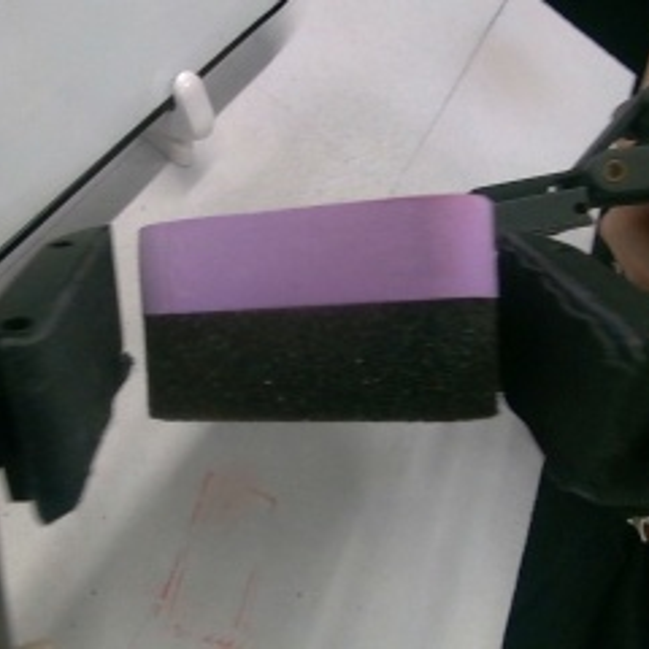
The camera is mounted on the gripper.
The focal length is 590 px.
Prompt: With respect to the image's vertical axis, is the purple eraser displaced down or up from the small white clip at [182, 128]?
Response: Down

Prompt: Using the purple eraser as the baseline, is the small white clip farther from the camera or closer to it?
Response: Farther

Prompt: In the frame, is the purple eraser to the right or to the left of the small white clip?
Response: Right

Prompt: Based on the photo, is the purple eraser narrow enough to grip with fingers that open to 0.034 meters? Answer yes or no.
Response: Yes

